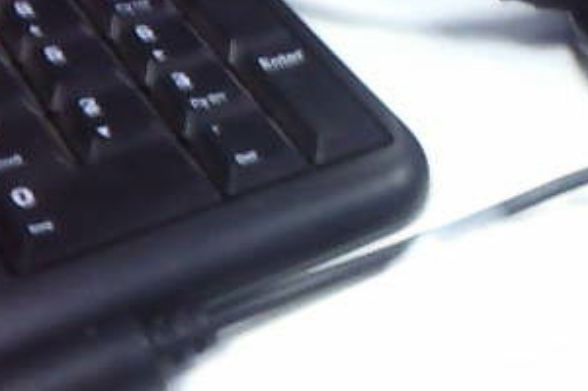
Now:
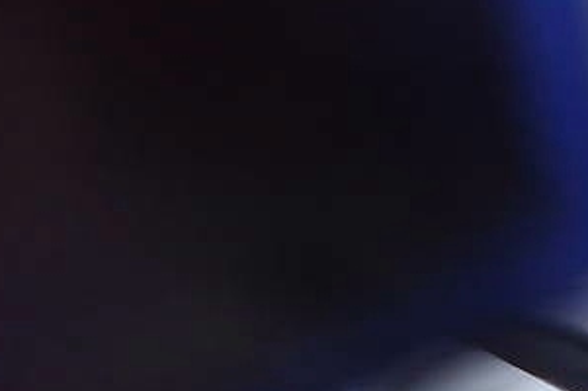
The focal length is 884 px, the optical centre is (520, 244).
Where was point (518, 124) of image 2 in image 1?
out of view
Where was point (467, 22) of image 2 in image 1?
out of view
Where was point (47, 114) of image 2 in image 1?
out of view
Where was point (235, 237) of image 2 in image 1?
out of view
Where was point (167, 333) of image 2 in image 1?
out of view
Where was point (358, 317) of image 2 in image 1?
out of view
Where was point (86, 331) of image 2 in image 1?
out of view
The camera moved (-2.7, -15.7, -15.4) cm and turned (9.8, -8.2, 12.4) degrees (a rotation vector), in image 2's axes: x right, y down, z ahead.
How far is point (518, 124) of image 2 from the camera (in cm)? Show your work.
In image 1: out of view, so can't triangulate
Estimated depth ≈ 39.3 cm
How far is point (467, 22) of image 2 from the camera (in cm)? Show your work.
In image 1: out of view, so can't triangulate
Estimated depth ≈ 35.8 cm
